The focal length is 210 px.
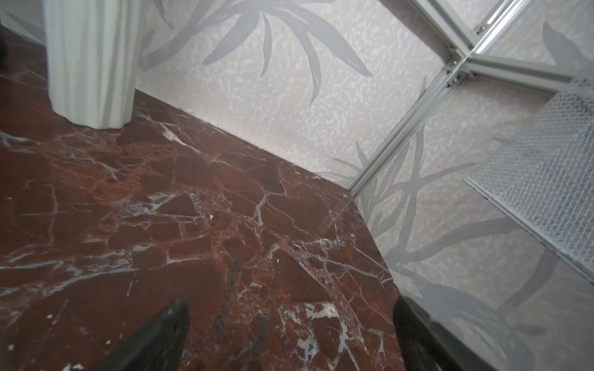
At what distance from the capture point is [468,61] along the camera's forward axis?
0.435 metres

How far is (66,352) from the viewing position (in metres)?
0.134

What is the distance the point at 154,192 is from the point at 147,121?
0.502ft

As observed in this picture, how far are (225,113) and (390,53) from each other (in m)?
0.384

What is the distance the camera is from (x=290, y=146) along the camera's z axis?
54.4cm

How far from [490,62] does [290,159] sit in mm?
443

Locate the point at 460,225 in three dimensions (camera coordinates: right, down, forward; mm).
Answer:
(311, 65, 378)

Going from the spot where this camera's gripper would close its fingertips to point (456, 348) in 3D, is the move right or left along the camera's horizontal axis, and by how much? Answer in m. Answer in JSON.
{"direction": "right", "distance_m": 0.052}

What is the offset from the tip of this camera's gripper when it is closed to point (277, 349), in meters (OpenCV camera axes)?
(-0.010, 0.096, 0.106)

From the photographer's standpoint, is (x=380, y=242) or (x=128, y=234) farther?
(x=380, y=242)

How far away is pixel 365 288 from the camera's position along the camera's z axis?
330mm

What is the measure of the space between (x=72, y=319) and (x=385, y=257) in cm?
50.7

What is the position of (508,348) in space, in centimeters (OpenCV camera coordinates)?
(29.8, 20.4, 28.2)

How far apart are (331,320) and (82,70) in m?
0.394

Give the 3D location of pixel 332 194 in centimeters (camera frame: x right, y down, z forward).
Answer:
(10.6, 1.7, 51.8)

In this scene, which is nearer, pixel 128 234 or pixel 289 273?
pixel 128 234

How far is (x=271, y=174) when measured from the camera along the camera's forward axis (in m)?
0.425

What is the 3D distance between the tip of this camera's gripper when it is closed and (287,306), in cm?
16.2

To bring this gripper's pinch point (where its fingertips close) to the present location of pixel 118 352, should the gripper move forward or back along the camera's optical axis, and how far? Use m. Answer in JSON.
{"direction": "back", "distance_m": 0.030}

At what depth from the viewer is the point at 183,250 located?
221 millimetres

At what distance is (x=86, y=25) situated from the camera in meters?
0.212

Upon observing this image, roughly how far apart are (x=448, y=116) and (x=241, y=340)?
55.8 cm

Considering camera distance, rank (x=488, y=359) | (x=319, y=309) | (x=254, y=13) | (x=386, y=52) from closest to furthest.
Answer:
(x=319, y=309), (x=488, y=359), (x=254, y=13), (x=386, y=52)

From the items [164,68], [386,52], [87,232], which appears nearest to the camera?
[87,232]

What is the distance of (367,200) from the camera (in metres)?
0.591

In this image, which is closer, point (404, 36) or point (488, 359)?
point (488, 359)

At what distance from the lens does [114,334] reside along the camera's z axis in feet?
0.497
